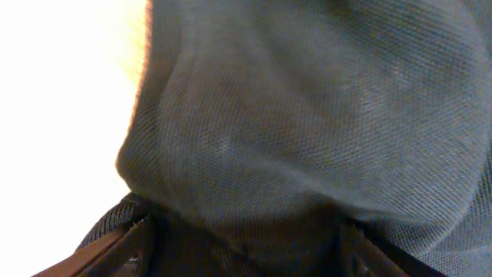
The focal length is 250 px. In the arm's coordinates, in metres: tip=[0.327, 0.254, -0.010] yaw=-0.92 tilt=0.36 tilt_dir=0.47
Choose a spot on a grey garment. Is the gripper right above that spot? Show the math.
Grey garment: at (313, 110)
Spot straight below the gripper: (244, 227)
Error right in the picture ≈ 0.017 m
Error up in the picture ≈ 0.044 m
Picture right, in the arm's axes = (cos(yaw), sin(yaw)) = (cos(-0.92), sin(-0.92)) = (0.606, -0.796)
Picture up, in the arm's axes = (-sin(yaw), cos(yaw)) = (0.796, 0.606)
Move = error right · picture right + error up · picture up = 0.017 · (0.606, -0.796) + 0.044 · (0.796, 0.606) = (0.045, 0.013) m
Goal = tip + move = (0.327, 0.254) + (0.045, 0.013) = (0.372, 0.267) m
Distance to move = √(0.045² + 0.013²) = 0.047 m
Lined up (within 0.02 m)? 0.047 ≥ 0.02, so no
